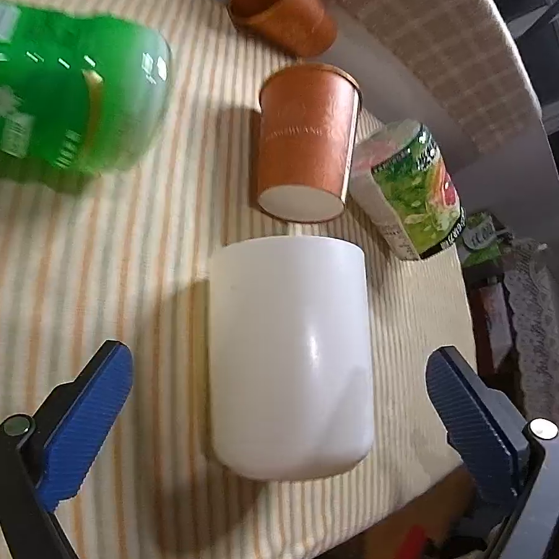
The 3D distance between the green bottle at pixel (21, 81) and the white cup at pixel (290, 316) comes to 13 cm.
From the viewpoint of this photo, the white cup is 14 cm away.
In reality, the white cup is 7 cm wide.
